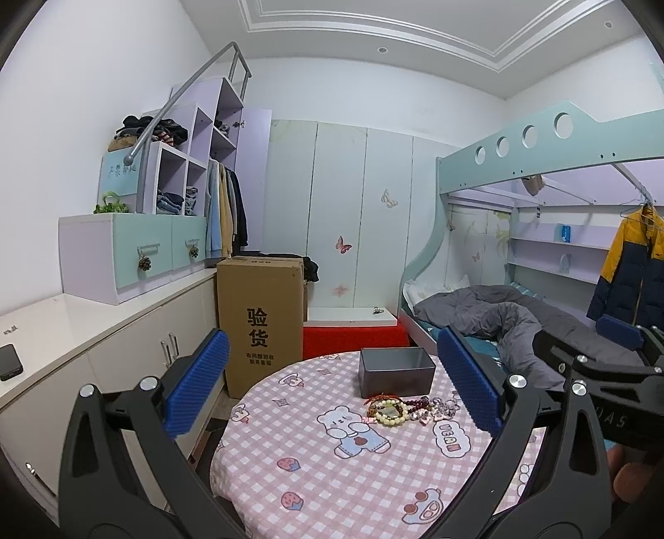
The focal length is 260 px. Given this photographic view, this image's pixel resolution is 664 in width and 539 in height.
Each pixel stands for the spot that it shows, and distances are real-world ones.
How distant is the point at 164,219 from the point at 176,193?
0.739ft

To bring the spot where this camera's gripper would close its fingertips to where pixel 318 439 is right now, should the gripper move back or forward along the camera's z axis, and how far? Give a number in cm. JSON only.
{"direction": "forward", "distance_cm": 19.3}

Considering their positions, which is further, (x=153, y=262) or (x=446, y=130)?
(x=446, y=130)

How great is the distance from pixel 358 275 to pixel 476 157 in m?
1.235

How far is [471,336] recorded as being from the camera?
4.317 feet

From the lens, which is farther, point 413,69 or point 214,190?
point 413,69

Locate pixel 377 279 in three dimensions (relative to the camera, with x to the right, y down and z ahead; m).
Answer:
(0.344, 0.187, 2.021)

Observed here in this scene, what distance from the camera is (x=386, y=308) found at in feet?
6.730

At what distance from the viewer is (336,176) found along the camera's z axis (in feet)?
6.244

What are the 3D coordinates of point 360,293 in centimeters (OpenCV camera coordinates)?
(20.5, 30.2, 202.1)

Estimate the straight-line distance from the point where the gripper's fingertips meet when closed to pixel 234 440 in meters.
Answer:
0.331

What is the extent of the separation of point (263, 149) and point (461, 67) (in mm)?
1913

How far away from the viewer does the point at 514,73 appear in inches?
55.73

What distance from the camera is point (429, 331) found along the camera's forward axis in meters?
1.496

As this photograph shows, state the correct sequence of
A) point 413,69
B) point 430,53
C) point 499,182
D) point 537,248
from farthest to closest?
point 413,69 → point 537,248 → point 430,53 → point 499,182

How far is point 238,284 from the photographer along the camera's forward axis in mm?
1212

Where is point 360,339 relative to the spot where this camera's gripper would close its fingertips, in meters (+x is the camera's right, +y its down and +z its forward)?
(0.175, 0.537, 1.545)

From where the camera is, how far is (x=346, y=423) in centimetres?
36.5

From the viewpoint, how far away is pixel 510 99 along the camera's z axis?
6.091ft

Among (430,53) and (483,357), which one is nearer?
(483,357)

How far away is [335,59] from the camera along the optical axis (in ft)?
5.895

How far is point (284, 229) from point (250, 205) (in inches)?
12.51

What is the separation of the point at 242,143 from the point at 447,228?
70.54 inches

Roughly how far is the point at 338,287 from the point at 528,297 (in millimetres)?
1463

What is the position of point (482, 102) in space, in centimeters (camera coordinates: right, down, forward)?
(150.7, -156.2, 194.6)

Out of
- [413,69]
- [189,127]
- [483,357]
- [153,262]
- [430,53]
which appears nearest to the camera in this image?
[483,357]

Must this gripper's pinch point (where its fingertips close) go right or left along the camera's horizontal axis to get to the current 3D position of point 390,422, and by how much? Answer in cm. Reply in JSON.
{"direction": "right", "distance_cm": 9.4}
